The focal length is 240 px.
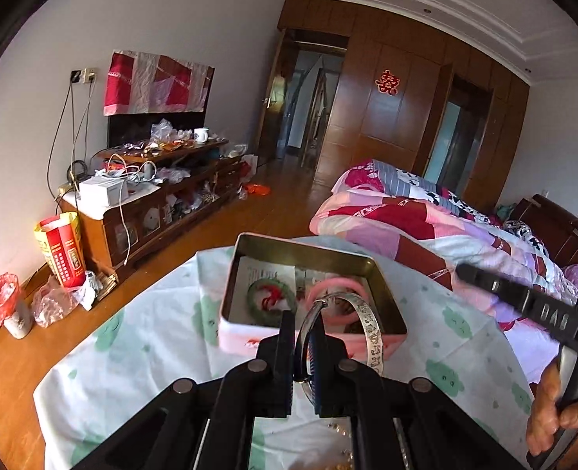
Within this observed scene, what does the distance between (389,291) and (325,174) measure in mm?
2977

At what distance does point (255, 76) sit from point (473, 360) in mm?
3015

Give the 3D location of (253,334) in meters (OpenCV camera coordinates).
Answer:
(-0.031, 0.084, 0.192)

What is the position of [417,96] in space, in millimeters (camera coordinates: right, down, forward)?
(1533, -1741, 2285)

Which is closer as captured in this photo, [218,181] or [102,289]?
[102,289]

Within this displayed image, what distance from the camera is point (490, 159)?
2.218 m

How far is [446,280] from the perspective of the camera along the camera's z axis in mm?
514

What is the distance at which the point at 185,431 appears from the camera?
0.145 ft

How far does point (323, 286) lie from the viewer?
303 millimetres

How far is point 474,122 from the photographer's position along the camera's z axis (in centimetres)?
224.8

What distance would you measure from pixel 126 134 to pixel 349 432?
1515 mm

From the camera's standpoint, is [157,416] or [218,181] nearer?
[157,416]

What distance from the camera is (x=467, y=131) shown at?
2.443 m

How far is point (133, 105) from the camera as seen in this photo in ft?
3.128

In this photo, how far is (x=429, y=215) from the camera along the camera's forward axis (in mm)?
793

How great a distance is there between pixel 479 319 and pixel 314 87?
4.224 m

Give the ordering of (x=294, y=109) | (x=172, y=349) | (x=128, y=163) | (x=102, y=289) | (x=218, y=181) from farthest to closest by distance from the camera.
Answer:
(x=294, y=109) → (x=218, y=181) → (x=128, y=163) → (x=102, y=289) → (x=172, y=349)

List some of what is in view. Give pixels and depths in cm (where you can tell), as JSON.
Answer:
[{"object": "silver bangle", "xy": [368, 330]}, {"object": "tin", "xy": [234, 283]}, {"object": "table", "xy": [159, 338], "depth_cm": 19.6}]
